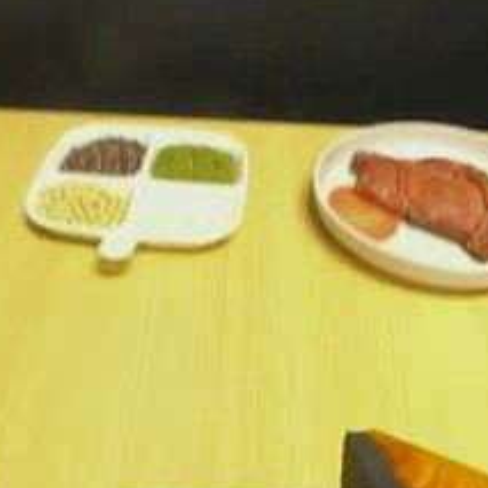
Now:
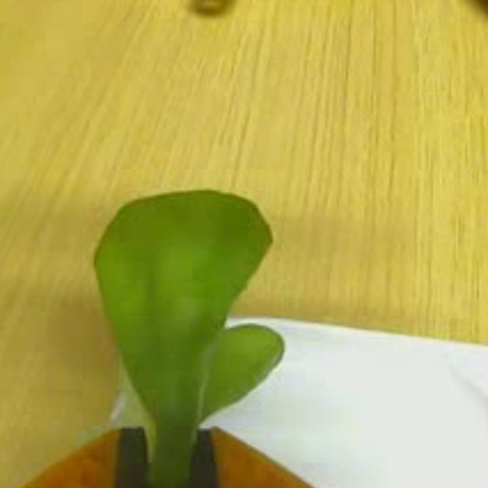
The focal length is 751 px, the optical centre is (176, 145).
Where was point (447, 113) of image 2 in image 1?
[306, 342]
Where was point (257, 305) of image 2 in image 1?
out of view
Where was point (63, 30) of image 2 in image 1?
out of view
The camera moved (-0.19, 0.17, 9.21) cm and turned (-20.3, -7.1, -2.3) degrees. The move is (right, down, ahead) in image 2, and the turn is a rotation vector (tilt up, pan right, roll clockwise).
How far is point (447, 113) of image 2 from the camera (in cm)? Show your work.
Same point in image 1: (306, 342)
Lens distortion: too large to triangulate
Depth: about 34.7 cm
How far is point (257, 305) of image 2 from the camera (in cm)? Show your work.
Same point in image 1: out of view, so can't triangulate
Depth: about 27.9 cm
